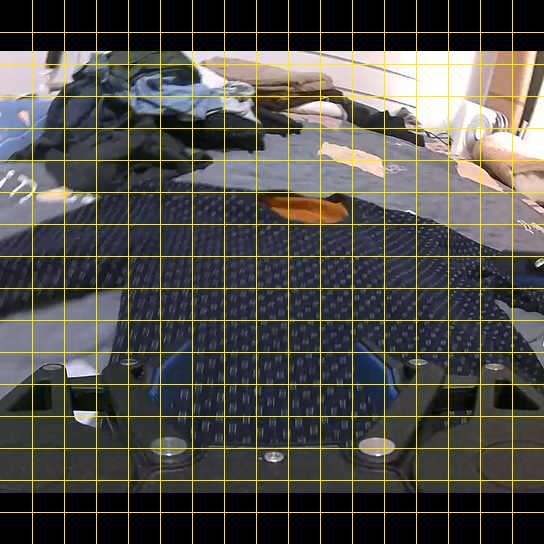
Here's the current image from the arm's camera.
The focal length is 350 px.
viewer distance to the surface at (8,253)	0.305 m
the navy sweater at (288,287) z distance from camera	0.346 m
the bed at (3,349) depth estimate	0.231 m
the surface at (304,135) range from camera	1.057 m
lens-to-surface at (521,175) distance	1.368 m
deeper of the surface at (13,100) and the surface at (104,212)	the surface at (13,100)
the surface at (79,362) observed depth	0.244 m
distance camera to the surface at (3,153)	0.605 m
